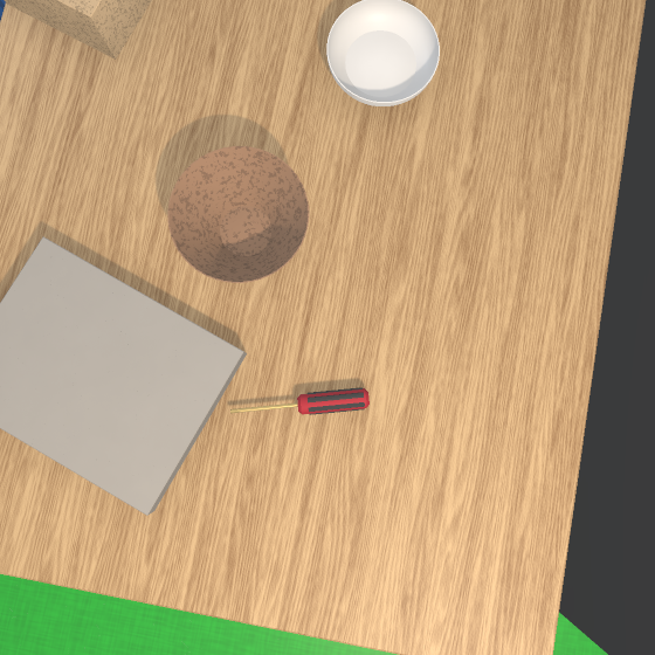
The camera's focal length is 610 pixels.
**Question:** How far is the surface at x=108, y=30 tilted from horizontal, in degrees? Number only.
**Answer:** 90

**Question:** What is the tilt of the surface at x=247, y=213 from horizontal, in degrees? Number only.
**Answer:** 0

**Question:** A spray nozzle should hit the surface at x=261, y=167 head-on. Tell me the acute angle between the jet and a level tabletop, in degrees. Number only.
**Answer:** 33

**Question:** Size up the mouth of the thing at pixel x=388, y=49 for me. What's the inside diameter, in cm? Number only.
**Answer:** 11

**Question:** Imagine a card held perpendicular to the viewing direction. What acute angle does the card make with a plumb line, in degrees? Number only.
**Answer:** 83

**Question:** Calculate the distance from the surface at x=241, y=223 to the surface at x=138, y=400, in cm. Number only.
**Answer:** 20

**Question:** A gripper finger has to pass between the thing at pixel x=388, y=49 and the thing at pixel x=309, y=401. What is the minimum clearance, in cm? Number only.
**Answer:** 29

